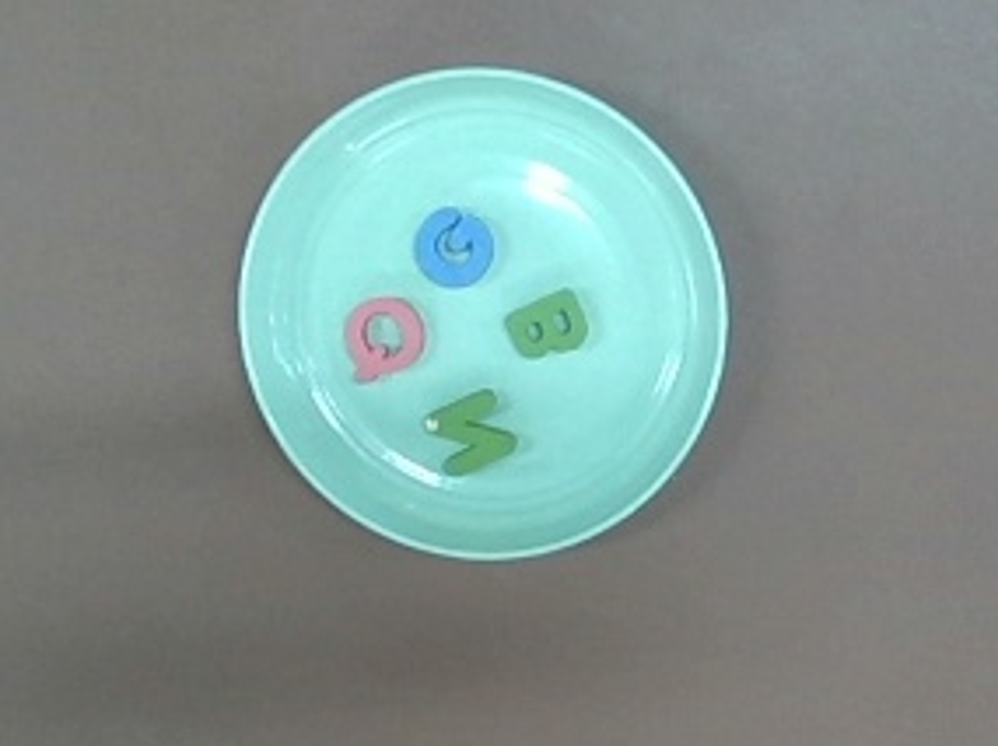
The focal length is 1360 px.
Side to side, the width of the mint green plate is about 19.8 centimetres.
